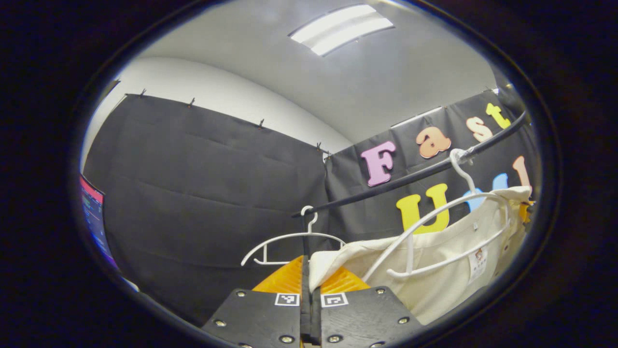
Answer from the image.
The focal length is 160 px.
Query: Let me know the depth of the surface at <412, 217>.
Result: about 72.0 centimeters
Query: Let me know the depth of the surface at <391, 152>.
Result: about 101.2 centimeters
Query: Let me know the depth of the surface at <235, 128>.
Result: about 101.7 centimeters
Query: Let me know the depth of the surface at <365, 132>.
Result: about 279.7 centimeters
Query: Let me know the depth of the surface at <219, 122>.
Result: about 93.9 centimeters
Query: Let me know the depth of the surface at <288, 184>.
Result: about 108.2 centimeters
